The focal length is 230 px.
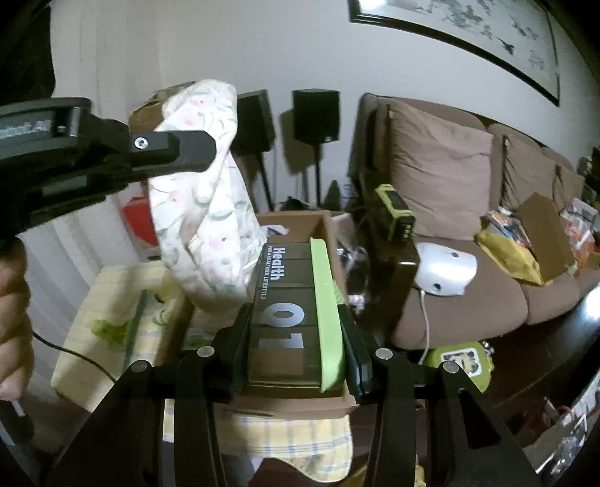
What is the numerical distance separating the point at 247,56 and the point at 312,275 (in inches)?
40.77

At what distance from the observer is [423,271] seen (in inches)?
21.97

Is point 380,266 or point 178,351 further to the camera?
point 380,266

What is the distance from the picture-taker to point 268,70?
0.75 meters

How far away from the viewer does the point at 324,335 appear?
0.09 metres

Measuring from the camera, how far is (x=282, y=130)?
926 mm

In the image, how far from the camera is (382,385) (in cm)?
6.2

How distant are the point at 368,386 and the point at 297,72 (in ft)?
3.42

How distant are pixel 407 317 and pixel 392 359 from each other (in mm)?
550

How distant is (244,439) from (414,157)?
90.6 centimetres

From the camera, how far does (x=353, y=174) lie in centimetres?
103.3

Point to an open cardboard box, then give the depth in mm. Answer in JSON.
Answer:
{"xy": [296, 224], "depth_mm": 464}

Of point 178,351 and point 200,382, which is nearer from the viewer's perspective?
point 200,382

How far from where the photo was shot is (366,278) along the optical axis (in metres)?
0.57

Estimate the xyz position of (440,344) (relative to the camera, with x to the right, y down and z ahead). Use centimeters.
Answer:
(37.9, 25.7, 48.6)

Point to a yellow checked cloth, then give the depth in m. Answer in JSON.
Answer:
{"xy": [112, 299], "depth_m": 0.403}

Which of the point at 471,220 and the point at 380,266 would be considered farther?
the point at 471,220

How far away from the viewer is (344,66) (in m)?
0.72

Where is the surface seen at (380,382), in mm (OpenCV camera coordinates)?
(28, 45, 64)
